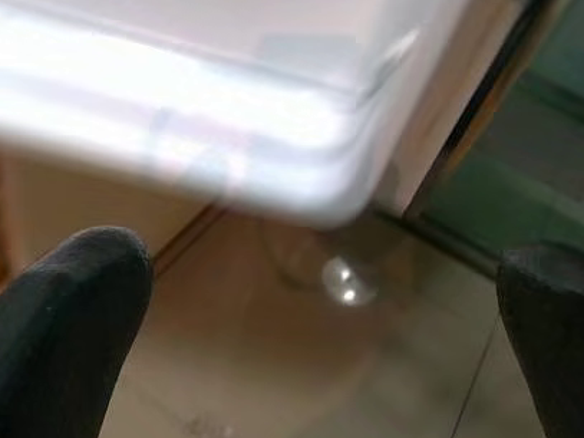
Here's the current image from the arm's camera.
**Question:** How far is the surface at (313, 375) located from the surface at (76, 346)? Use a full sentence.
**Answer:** In the real scene, the surface at (313, 375) and the surface at (76, 346) are separated by 88.4 centimeters, point to point.

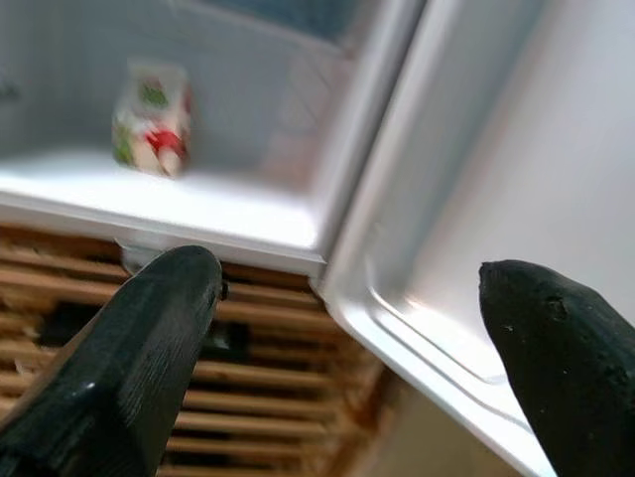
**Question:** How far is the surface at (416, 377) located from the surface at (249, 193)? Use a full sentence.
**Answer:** In the real scene, the surface at (416, 377) and the surface at (249, 193) are separated by 29.6 centimeters, point to point.

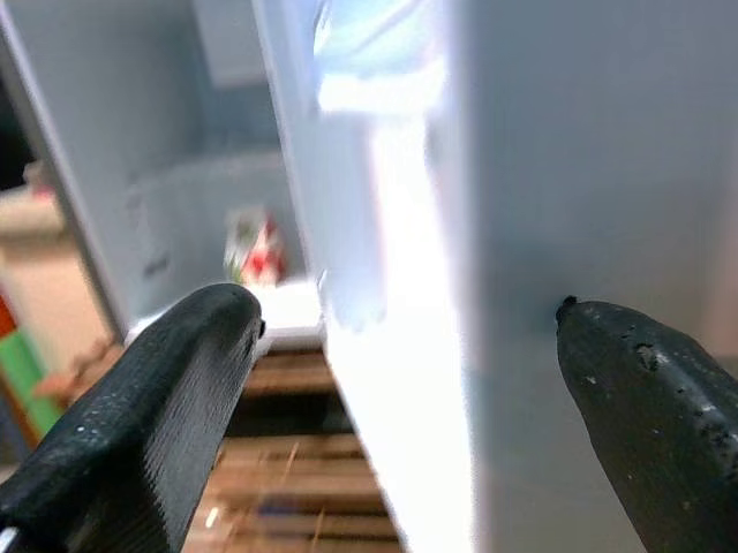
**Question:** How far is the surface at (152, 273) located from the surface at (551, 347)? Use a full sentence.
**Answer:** In the real scene, the surface at (152, 273) and the surface at (551, 347) are separated by 60.4 centimeters, point to point.

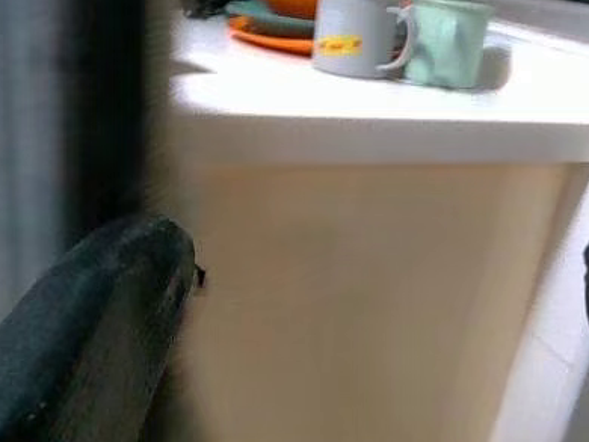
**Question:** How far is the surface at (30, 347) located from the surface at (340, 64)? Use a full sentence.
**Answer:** In the real scene, the surface at (30, 347) and the surface at (340, 64) are separated by 52.0 centimeters, point to point.

